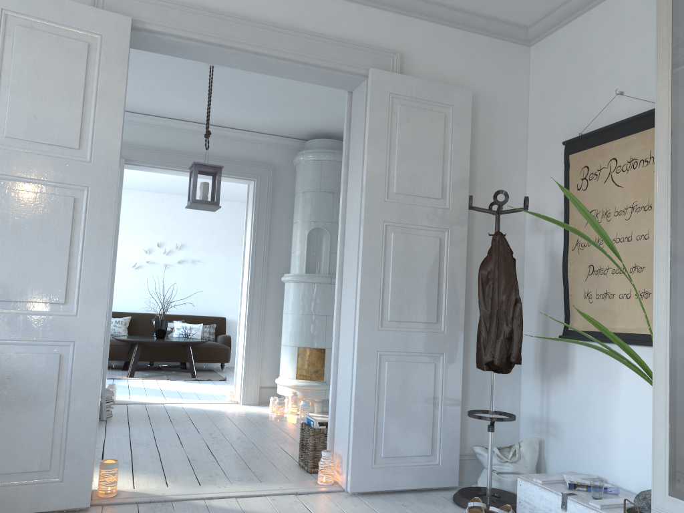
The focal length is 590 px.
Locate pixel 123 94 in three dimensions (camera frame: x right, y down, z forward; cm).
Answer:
(-105, -83, 286)

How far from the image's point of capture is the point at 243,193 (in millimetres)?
9423

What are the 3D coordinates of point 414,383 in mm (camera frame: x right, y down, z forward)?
(405, 646, 3306)

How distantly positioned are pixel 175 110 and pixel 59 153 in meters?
3.09

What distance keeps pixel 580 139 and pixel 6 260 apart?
296cm

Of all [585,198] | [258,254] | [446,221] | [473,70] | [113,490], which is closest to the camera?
[113,490]

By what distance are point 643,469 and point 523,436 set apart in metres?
0.88

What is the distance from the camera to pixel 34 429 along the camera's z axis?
103 inches

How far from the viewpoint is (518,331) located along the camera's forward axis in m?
3.06

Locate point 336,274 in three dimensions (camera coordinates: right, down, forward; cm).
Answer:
(-3, 4, 358)

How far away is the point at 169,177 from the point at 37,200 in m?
6.08

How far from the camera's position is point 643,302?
2819 mm

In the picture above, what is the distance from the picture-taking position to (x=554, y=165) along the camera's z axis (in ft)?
11.6

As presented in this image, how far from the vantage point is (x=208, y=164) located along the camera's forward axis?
440 cm

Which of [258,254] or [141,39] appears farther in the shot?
[258,254]

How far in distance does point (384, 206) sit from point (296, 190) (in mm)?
2909

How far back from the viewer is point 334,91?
4.93 meters

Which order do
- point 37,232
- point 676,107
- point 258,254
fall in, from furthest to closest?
point 258,254 > point 676,107 > point 37,232

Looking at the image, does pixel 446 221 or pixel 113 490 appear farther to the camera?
pixel 446 221

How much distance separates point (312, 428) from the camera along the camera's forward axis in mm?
3595

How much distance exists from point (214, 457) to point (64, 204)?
1939mm

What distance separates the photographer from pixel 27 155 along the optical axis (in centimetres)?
264

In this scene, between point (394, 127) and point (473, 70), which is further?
point (473, 70)
